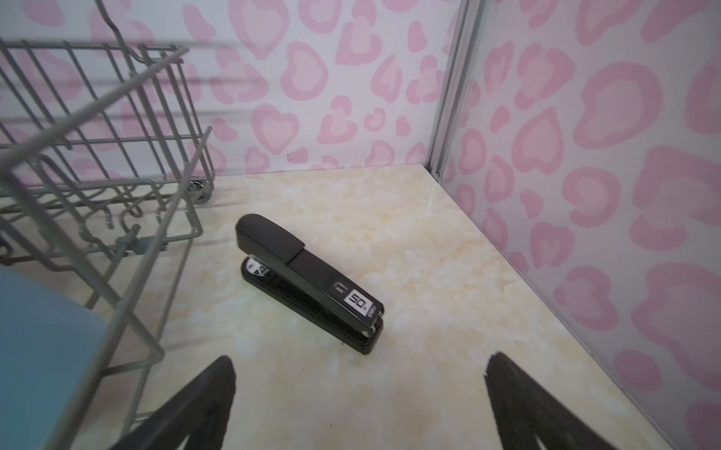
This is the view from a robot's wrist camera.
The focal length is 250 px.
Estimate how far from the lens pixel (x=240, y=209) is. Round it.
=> approx. 34 centimeters
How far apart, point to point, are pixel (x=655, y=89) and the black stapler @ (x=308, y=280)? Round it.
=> approx. 32 centimeters
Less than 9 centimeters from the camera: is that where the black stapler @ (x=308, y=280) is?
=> nope
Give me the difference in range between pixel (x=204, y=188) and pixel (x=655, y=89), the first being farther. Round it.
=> approx. 10 centimeters
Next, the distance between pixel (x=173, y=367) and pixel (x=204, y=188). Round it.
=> approx. 20 centimeters
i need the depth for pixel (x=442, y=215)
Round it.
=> approx. 35 centimeters
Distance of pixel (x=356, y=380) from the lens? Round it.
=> approx. 19 centimeters
